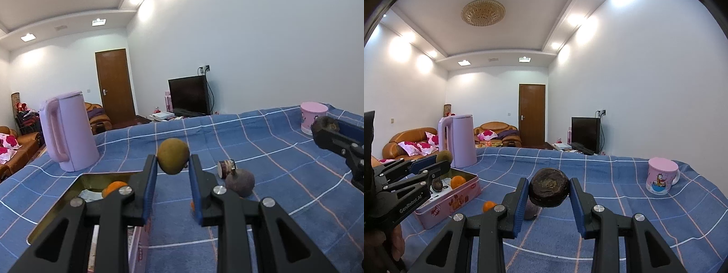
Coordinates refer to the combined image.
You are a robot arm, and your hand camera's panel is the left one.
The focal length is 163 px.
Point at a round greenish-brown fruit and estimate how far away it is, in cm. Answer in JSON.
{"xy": [172, 155], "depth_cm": 11.3}
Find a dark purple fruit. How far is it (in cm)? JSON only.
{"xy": [239, 182], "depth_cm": 21.8}
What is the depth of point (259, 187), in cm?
23.5
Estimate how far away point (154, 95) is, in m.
3.263
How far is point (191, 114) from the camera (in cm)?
197.9
